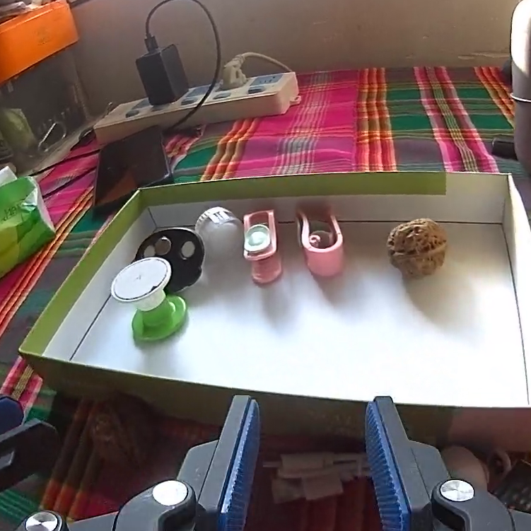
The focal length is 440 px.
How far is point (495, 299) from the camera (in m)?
0.202
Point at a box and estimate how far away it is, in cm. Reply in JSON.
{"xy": [458, 343], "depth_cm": 18.9}
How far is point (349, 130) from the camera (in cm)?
36.7
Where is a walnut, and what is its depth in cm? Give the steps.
Position in the image: (418, 244)
Endpoints: (411, 221), (426, 275)
Span in the image = √((426 − 411)² + (275 − 221)²) = 56 px
Physical span ≈ 2.8 cm
Distance = focal length × physical span / span in the image = 440 × 2.8 / 56 = 22.0 cm
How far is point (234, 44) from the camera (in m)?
0.524
